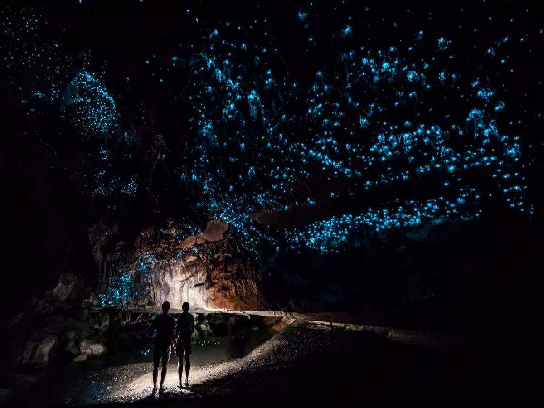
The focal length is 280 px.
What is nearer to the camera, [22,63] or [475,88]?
[475,88]

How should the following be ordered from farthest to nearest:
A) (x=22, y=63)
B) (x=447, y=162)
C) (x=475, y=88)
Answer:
(x=22, y=63) > (x=447, y=162) > (x=475, y=88)

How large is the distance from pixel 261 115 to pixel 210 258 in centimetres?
527

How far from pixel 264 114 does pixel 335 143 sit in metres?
1.36

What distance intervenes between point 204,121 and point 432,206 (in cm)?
480

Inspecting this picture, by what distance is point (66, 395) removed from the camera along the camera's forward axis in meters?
6.04

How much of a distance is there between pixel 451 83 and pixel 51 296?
12.9m

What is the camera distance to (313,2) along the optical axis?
3506 mm

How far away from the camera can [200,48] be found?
4.48m

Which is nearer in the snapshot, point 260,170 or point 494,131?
point 494,131

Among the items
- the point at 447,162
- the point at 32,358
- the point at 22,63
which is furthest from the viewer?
the point at 32,358

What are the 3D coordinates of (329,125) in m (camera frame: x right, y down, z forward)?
(0.96, -1.31, 4.70)

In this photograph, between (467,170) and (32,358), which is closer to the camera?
(467,170)

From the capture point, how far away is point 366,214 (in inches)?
251

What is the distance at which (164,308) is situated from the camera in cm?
523

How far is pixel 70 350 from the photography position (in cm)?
981

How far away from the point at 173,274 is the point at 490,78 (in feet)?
29.7

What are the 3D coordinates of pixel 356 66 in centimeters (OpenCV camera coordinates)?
(116, -190, 388)

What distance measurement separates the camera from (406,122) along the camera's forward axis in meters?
4.28

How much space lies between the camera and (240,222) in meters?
7.71

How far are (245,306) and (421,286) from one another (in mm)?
4617

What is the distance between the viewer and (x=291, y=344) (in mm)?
7922

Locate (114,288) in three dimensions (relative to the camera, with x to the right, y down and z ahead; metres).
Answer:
(-5.32, 2.84, 9.48)
